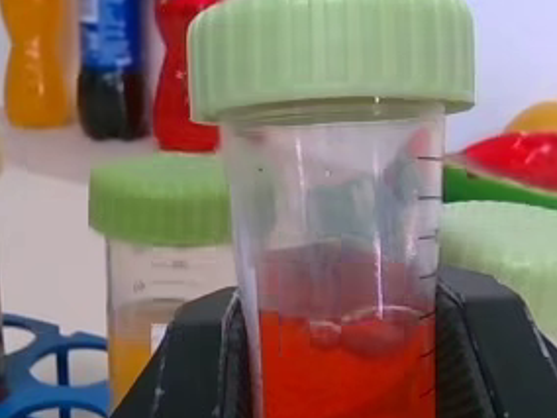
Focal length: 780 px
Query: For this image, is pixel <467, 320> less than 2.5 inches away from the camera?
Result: no
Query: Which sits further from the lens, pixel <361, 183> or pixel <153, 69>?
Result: pixel <153, 69>
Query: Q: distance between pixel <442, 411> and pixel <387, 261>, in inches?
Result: ~0.8 inches
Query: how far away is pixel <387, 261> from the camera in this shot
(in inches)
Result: ~3.3 inches
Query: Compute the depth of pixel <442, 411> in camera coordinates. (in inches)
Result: ~3.5 inches
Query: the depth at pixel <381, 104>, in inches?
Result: ~3.2 inches
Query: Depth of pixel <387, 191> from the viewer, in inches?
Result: ~3.2 inches
